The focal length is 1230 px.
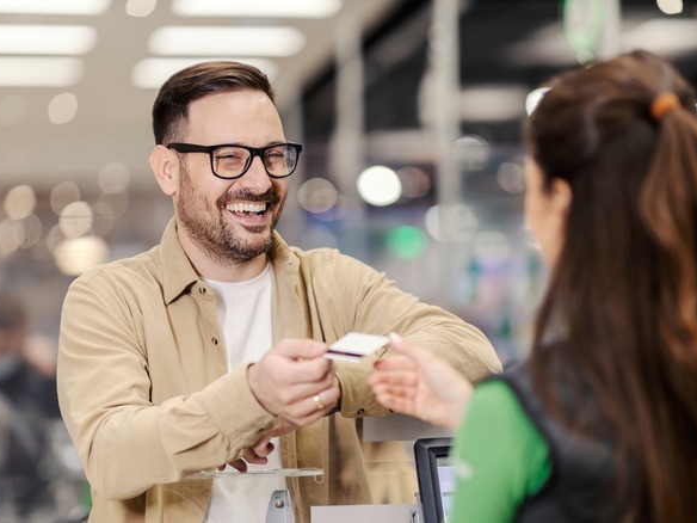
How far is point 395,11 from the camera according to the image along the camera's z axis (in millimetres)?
11616

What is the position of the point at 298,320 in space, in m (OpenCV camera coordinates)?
(-0.09, 0.11, 2.30)

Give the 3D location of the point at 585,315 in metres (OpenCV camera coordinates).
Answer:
(0.25, 0.06, 1.31)

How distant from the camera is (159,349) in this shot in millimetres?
2158

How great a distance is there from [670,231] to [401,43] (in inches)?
449

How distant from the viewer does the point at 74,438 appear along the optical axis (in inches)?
80.7

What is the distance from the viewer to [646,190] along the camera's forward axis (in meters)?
1.30

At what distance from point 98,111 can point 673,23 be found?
7545mm

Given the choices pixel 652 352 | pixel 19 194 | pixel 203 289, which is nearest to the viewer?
pixel 652 352

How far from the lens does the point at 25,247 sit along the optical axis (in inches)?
556

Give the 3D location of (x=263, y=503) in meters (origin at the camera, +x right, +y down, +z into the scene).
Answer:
(-0.13, 0.38, 1.94)

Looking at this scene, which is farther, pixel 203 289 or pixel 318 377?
pixel 203 289

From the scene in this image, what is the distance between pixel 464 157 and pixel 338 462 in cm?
836

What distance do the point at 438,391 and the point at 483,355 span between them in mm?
599

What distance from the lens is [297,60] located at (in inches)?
521

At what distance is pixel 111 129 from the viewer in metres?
16.1

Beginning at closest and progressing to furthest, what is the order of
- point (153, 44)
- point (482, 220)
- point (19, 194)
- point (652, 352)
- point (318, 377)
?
point (652, 352) → point (318, 377) → point (482, 220) → point (153, 44) → point (19, 194)

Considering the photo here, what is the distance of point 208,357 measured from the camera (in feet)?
7.20

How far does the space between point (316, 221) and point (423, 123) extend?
189 centimetres

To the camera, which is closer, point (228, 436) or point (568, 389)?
point (568, 389)

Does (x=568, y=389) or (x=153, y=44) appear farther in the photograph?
(x=153, y=44)

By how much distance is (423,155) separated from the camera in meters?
11.7

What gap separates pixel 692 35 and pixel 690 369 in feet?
32.6
